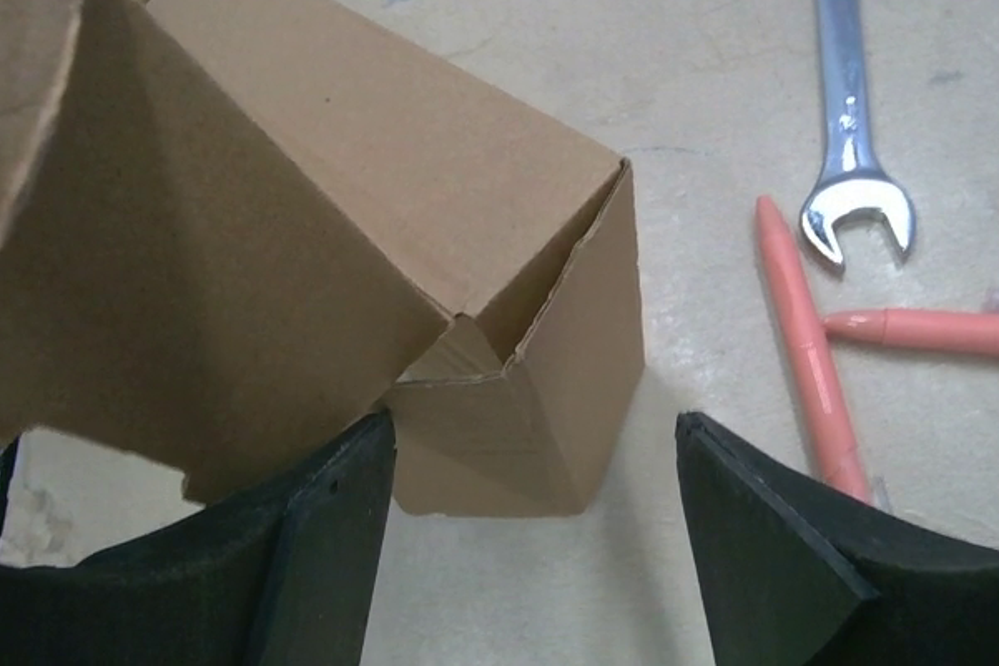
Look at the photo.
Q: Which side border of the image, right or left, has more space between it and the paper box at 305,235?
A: right
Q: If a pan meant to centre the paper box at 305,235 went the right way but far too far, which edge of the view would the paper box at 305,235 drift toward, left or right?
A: right
